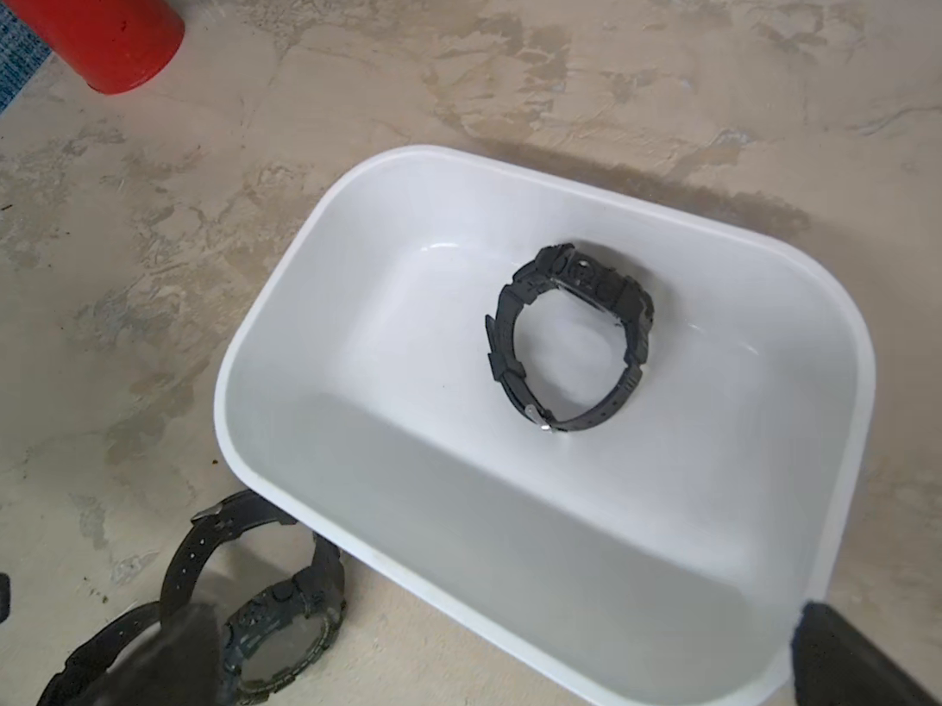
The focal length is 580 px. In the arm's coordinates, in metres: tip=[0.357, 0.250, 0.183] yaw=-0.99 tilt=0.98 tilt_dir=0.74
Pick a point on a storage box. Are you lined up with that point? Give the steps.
Storage box: at (265, 357)
Spot straight below the gripper: (583, 654)
Gap right in the image ≈ -0.147 m
Gap up in the image ≈ 0.115 m
Image right, in the arm's axes = (cos(yaw), sin(yaw)) = (cos(-0.99), sin(-0.99)) = (0.549, -0.836)
Image up, in the arm's axes = (-sin(yaw), cos(yaw)) = (0.836, 0.549)
Move = gap right × image right + gap up × image up = -0.147 × (0.549, -0.836) + 0.115 × (0.836, 0.549) = (0.015, 0.186) m
Target = tip + move = (0.357, 0.250) + (0.015, 0.186) = (0.372, 0.436) m
Length of the move = √(0.015² + 0.186²) = 0.187 m
Lined up (within 0.02 m)? 0.187 ≥ 0.02, so no
